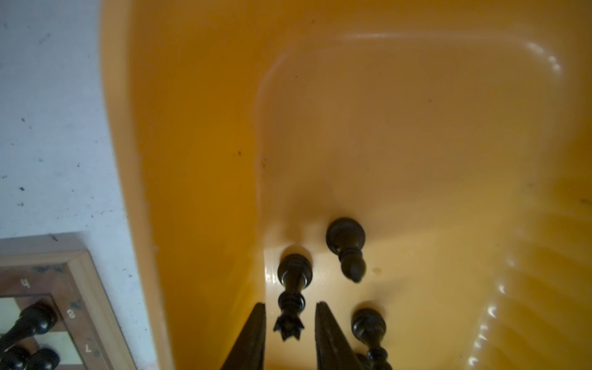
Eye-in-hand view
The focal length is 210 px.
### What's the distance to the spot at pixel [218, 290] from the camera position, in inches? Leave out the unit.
3.1

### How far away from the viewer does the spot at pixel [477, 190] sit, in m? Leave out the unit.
0.101

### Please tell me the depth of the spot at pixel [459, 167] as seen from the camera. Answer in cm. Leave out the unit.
9.9

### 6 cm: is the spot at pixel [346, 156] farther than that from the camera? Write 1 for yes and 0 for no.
1

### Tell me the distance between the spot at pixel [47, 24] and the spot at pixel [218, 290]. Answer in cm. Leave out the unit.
14.0

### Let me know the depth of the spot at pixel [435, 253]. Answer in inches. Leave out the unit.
4.4

